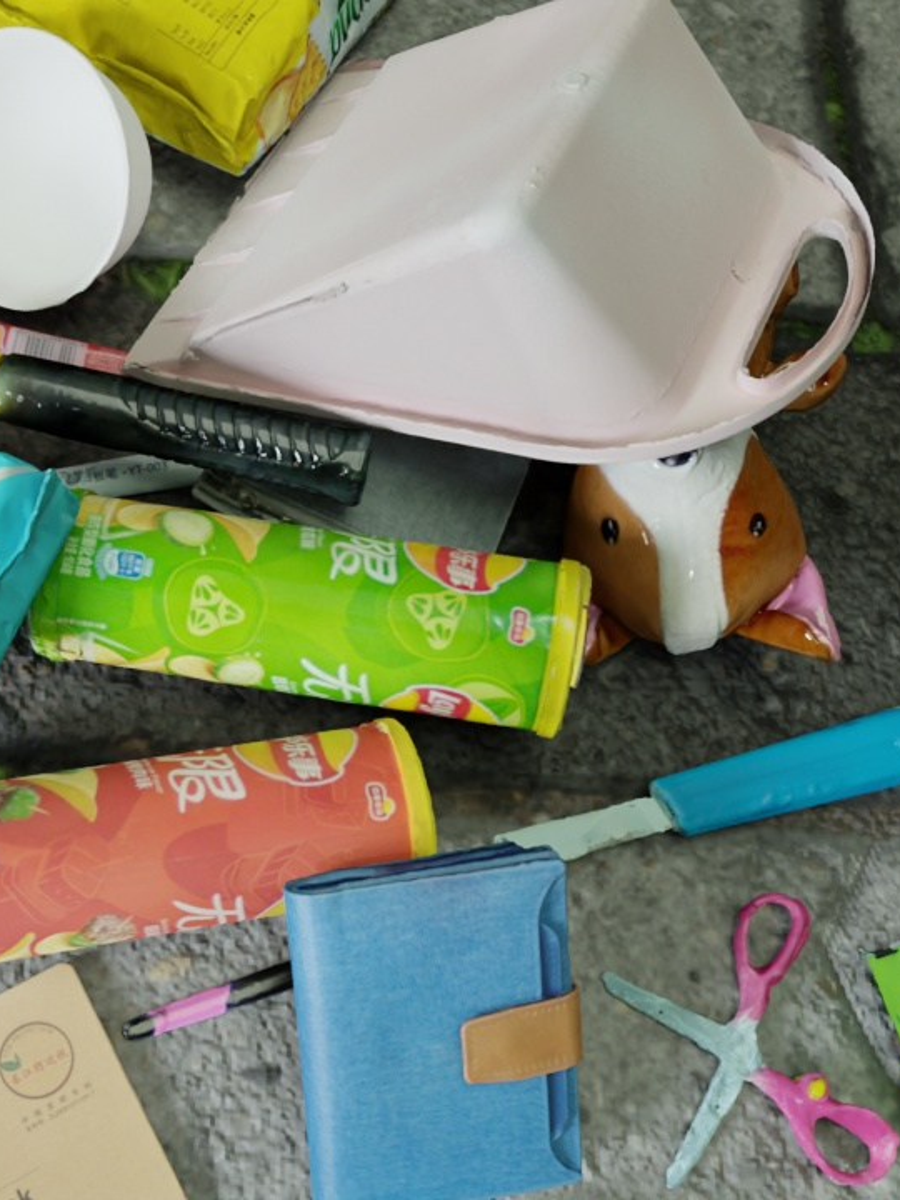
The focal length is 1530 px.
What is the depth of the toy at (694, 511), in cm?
66.0
